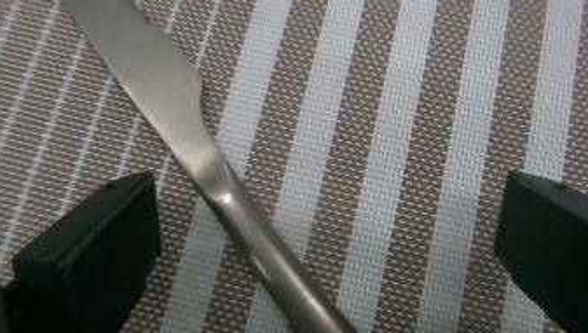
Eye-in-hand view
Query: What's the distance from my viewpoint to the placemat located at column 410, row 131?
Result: 11.4 cm
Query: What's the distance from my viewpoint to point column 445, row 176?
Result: 11.1 cm
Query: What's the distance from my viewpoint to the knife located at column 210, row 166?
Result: 11.1 cm
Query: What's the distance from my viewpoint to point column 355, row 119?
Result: 11.5 cm
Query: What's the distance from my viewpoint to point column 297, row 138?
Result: 11.3 cm
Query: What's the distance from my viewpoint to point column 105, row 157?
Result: 11.3 cm
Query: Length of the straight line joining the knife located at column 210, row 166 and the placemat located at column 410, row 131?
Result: 6.1 cm
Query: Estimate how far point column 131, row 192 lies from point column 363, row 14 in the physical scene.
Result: 8.9 cm
